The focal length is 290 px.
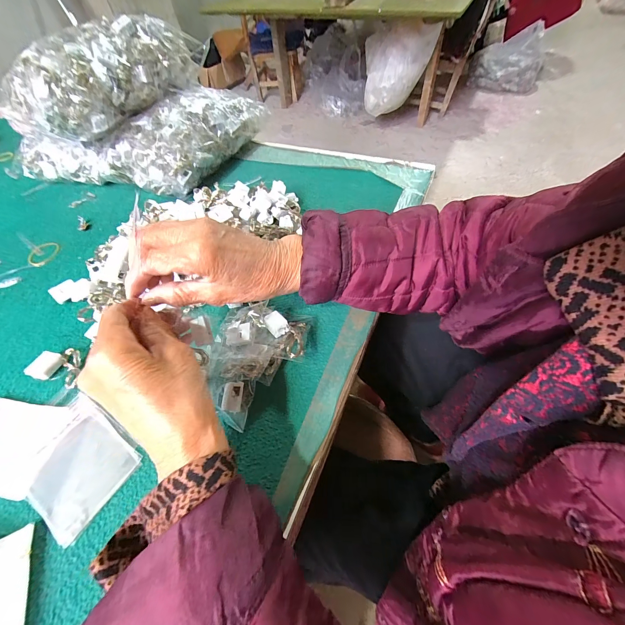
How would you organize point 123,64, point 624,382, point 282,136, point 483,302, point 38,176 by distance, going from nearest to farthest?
point 624,382 < point 483,302 < point 123,64 < point 38,176 < point 282,136

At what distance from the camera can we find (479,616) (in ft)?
0.431

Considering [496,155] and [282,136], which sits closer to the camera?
[496,155]

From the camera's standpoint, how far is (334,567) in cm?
30.4

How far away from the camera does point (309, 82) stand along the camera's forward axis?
2.045 metres

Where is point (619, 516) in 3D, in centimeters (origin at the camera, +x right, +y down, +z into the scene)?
(11.4, 7.6, 10.6)

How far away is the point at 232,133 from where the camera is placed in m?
0.488

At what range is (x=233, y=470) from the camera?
0.184 m

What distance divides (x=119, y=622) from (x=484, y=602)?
0.173m

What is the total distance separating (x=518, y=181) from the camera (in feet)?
4.139

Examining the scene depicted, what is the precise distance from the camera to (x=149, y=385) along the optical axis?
17.6cm

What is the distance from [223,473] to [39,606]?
0.576ft

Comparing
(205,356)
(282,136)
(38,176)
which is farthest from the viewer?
(282,136)

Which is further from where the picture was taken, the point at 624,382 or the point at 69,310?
the point at 69,310

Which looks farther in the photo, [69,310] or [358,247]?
[69,310]

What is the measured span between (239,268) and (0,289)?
390mm

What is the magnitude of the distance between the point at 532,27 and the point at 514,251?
2.443 meters

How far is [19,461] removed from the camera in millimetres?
256

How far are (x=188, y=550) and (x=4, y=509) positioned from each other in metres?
0.213

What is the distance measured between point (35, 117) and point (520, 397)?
631 millimetres

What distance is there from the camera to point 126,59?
1.283 ft

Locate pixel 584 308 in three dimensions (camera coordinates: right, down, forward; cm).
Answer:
(13.3, -0.2, 14.0)

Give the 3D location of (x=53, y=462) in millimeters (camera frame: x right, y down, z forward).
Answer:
(-228, 132, 252)
